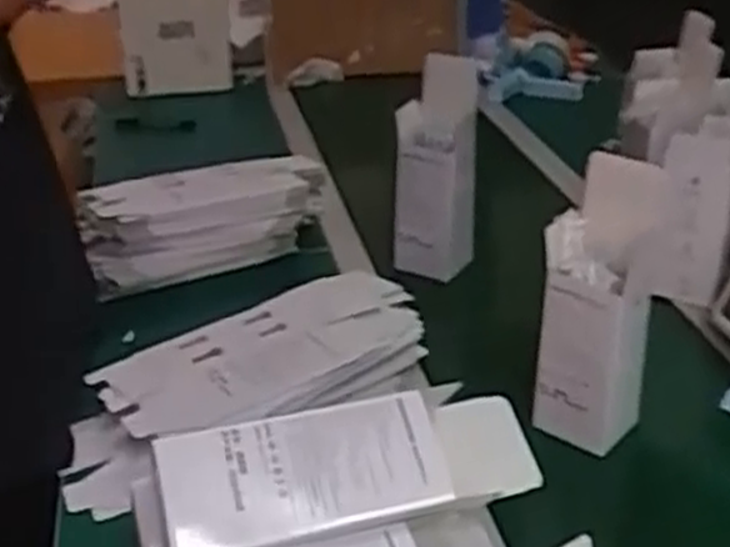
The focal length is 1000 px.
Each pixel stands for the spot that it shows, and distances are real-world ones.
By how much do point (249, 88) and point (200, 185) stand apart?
67.4 cm

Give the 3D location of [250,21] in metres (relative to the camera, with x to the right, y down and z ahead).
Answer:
(-0.198, -0.436, 1.714)

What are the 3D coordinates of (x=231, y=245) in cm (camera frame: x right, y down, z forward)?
(-15.0, -3.2, 112.4)

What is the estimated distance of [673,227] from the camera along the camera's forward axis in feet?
3.448

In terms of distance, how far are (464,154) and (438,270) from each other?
0.503 feet

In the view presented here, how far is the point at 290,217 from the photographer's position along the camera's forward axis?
1136 millimetres

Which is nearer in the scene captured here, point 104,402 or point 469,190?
point 104,402

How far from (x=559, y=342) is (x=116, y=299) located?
0.513 m

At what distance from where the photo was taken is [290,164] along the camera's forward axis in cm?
119.0

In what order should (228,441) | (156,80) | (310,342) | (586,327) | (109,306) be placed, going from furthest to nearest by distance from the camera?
(156,80)
(109,306)
(310,342)
(586,327)
(228,441)

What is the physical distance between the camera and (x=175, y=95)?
169.9 cm

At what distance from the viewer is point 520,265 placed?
152.4 centimetres

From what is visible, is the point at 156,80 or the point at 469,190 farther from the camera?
the point at 156,80

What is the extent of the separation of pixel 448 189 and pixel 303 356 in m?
0.306

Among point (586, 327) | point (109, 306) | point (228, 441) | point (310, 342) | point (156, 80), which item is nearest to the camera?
point (228, 441)

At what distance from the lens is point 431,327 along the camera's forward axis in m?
1.093

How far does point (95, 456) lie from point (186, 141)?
0.801 m

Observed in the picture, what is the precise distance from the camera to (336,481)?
0.567 metres

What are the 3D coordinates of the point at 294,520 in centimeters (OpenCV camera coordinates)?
(-3.9, 13.5, 55.4)

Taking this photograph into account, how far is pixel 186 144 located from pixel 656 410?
87.8cm

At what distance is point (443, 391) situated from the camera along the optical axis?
650 millimetres

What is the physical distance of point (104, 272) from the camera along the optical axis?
108.3cm
